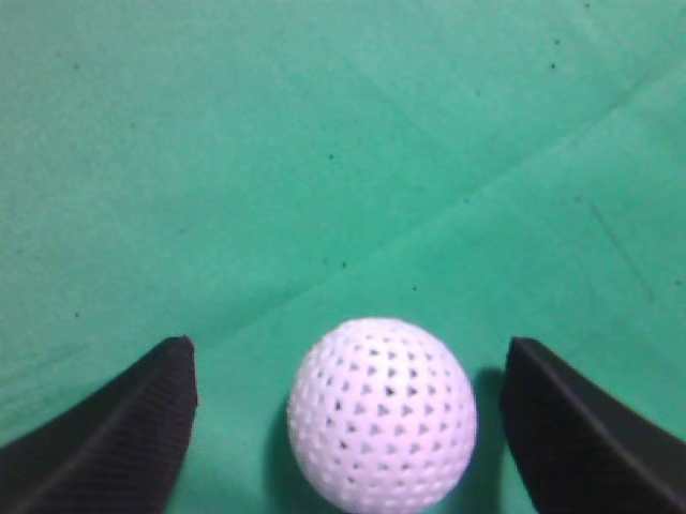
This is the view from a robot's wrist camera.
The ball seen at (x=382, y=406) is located 21 millimetres from the end effector's fingertips.
